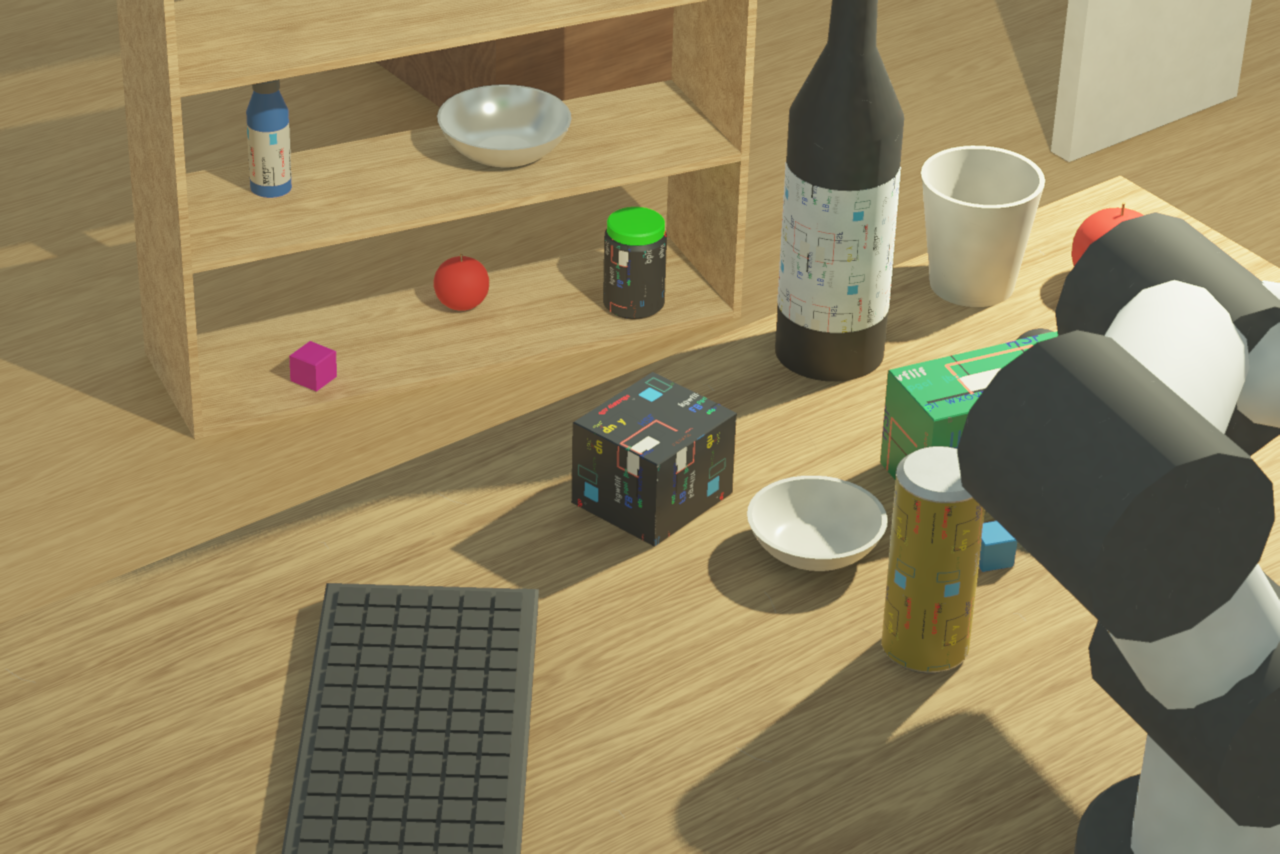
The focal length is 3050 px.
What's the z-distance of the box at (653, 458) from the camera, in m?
1.89 m
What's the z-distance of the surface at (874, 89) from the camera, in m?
1.97 m
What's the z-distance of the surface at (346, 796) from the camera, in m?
1.70 m
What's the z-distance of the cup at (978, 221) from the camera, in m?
2.11 m
